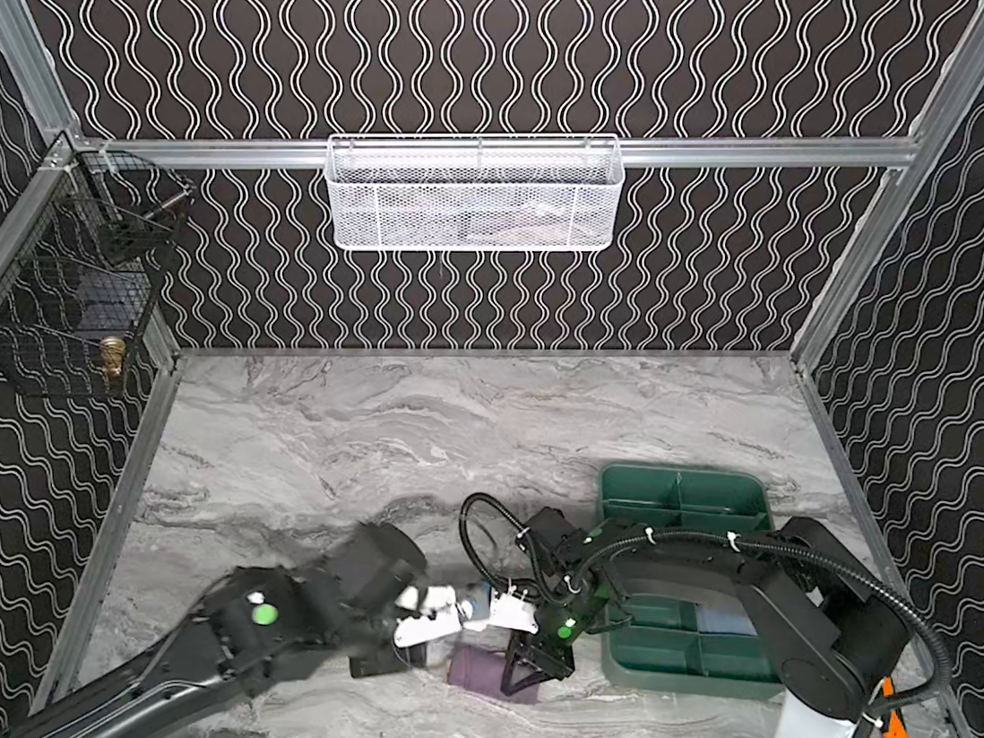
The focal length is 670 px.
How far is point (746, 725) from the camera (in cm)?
82.8
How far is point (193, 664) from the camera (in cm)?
46.2
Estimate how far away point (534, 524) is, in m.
0.790
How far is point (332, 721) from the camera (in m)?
0.838
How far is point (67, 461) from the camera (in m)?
0.960
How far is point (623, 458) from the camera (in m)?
1.099
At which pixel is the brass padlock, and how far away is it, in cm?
(111, 345), 83.5 cm
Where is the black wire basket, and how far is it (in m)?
(69, 296), 0.950 m
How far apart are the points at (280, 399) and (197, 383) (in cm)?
15.6
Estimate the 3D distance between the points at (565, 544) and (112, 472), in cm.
75.9
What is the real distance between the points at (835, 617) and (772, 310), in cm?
83.6
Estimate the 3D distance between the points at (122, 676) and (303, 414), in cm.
71.1
